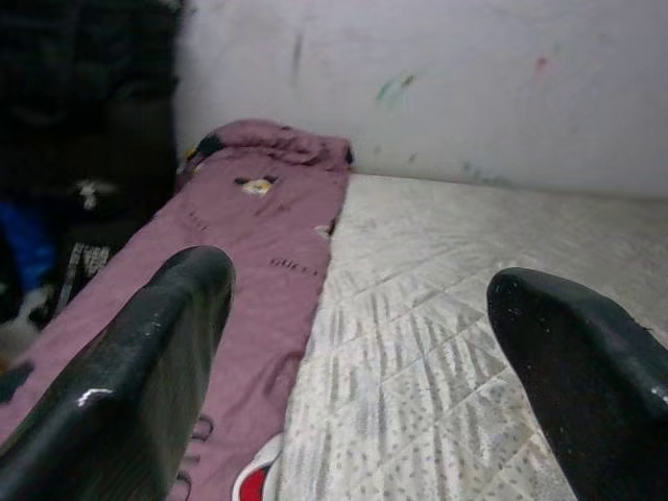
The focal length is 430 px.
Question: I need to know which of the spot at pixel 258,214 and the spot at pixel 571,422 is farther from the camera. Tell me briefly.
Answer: The spot at pixel 258,214 is further.

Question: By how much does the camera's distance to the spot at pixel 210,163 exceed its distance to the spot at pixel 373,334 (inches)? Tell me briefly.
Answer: Just about 21.9 inches.

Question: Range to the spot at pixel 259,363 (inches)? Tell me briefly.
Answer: Maybe 23.4 inches.

